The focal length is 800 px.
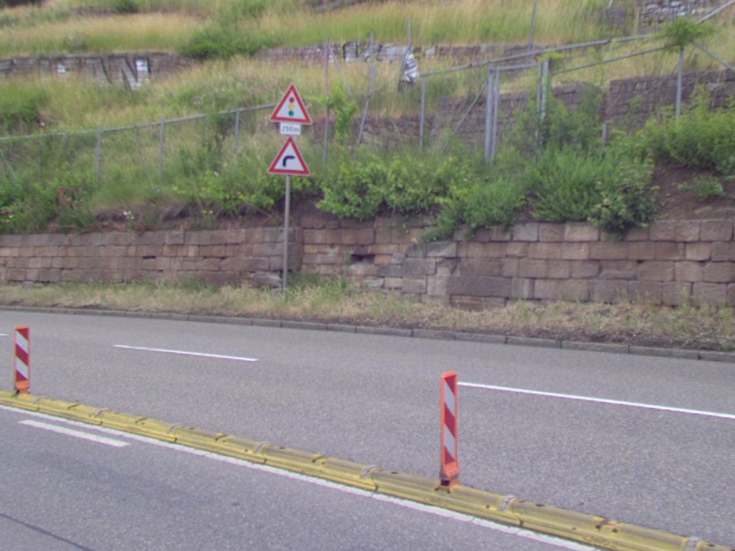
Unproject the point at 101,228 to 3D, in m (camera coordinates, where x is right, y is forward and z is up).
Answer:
(-6.30, 19.09, 1.09)

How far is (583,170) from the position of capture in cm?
1206

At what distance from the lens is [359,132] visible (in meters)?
18.6

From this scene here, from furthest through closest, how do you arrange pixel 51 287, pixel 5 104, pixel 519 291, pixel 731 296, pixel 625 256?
pixel 5 104 → pixel 51 287 → pixel 519 291 → pixel 625 256 → pixel 731 296

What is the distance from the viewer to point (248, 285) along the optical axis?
16.1 meters

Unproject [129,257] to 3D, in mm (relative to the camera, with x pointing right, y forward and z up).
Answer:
(-5396, 18295, 413)

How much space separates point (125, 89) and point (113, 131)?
6.95m

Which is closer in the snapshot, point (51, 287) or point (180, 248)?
point (180, 248)

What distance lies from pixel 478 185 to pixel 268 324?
4.50 metres

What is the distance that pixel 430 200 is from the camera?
14.0 metres

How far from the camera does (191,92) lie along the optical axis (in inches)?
1082

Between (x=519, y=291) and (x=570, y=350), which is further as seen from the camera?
(x=519, y=291)

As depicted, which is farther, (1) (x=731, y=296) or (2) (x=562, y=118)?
(2) (x=562, y=118)

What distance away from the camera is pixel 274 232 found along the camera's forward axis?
15.8 meters

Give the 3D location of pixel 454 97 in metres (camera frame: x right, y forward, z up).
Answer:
(2.02, 18.31, 4.01)

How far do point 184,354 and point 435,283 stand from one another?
4.38m

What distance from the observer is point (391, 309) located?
43.6 ft

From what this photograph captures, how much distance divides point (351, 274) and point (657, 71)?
22.5 feet

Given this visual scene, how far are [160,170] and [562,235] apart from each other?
1048cm

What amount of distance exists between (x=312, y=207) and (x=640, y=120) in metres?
6.48

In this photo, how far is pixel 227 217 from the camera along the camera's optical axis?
55.6 feet

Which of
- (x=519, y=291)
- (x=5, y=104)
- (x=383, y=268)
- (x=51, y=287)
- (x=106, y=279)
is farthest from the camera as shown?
(x=5, y=104)

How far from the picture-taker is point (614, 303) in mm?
11312
